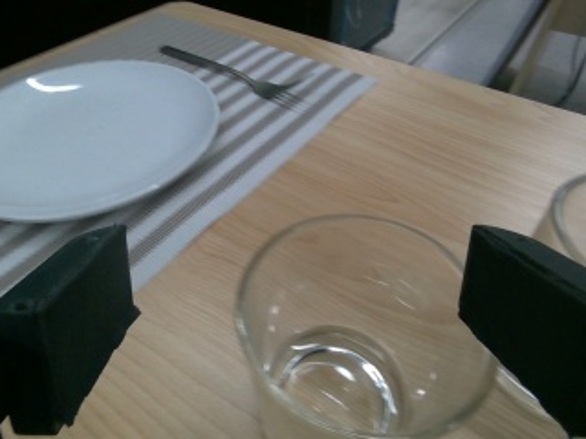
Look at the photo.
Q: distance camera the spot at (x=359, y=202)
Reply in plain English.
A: Relative to the camera, the spot at (x=359, y=202) sits at a depth of 26.7 cm.
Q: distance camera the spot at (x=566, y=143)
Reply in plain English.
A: Relative to the camera, the spot at (x=566, y=143) sits at a depth of 31.8 cm.
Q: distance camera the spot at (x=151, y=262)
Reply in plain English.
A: Relative to the camera, the spot at (x=151, y=262) sits at a depth of 22.6 cm.
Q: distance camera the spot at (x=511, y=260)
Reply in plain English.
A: Relative to the camera, the spot at (x=511, y=260) sits at a depth of 8.2 cm.
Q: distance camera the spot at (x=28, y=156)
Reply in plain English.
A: Relative to the camera, the spot at (x=28, y=156) sits at a depth of 28.2 cm.
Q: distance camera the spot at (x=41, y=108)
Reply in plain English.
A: Relative to the camera, the spot at (x=41, y=108) sits at a depth of 32.0 cm.
